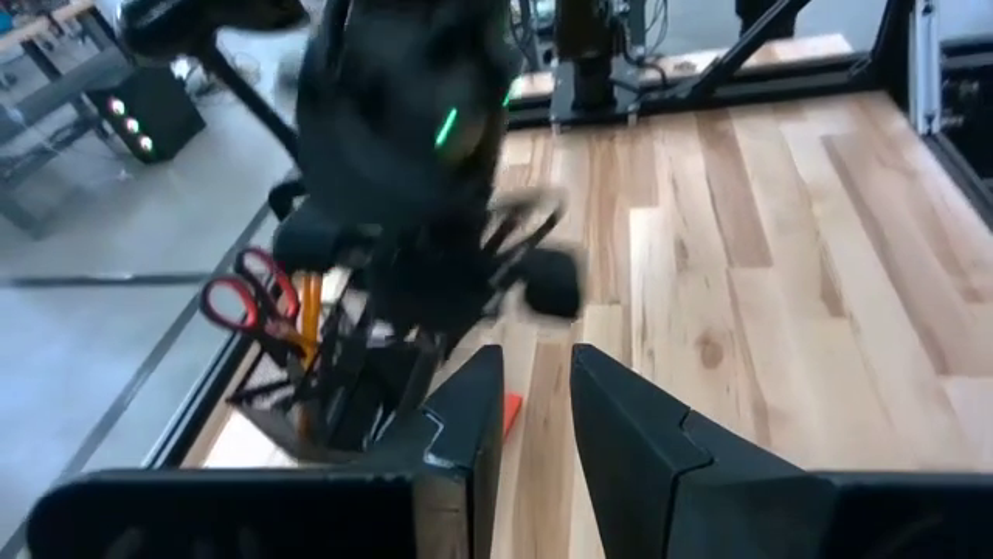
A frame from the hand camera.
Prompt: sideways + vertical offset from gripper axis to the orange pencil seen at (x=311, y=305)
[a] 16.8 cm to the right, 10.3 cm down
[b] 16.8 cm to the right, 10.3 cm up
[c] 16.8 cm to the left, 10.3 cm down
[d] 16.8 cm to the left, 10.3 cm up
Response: c

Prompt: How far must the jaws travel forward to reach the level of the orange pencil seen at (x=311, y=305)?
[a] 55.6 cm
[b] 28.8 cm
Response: b

